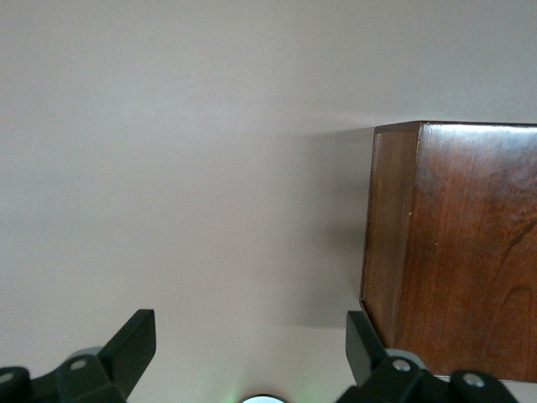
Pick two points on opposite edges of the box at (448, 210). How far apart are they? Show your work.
Physical span ≈ 33.8 cm
Endpoints: (448, 122), (448, 374)
Span in pixels = 374 − 122 = 252 px
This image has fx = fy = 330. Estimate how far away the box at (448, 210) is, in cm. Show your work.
Depth = focal length × physical span ÷ span in pixels = 330 × 33.8 ÷ 252 = 44.3 cm
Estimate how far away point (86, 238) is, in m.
0.66
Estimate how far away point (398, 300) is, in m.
0.43
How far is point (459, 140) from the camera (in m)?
0.38
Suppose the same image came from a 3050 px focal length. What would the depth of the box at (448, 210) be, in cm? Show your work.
Depth = focal length × physical span ÷ span in pixels = 3050 × 33.8 ÷ 252 = 409.1 cm
